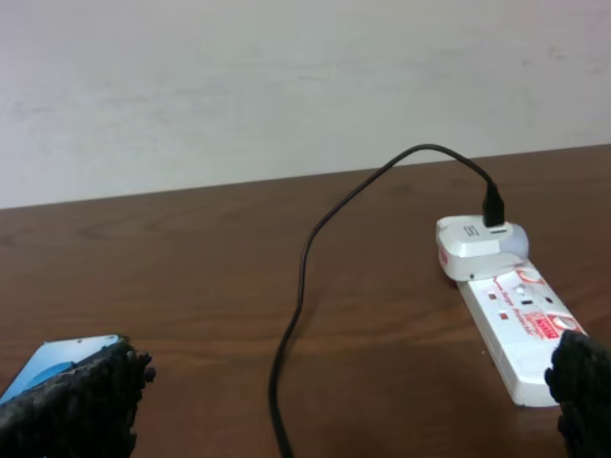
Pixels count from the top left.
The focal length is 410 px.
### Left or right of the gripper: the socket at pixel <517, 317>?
right

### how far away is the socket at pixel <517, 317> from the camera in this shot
0.295 metres

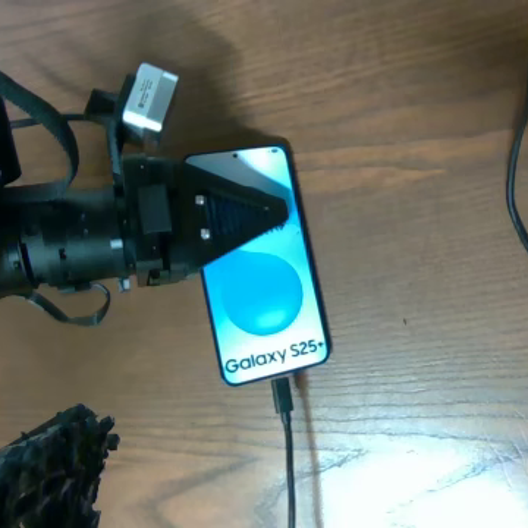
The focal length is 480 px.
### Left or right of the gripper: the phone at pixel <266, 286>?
left

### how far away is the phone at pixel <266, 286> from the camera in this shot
0.335 metres

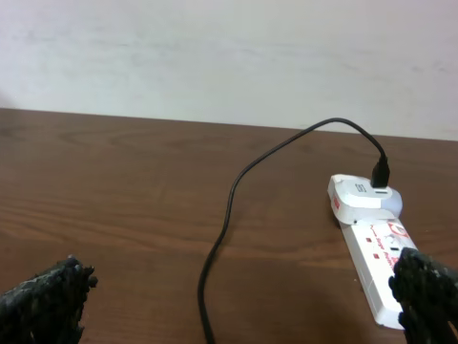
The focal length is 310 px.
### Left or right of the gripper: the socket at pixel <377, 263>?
right

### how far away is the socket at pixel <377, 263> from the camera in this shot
0.285 metres

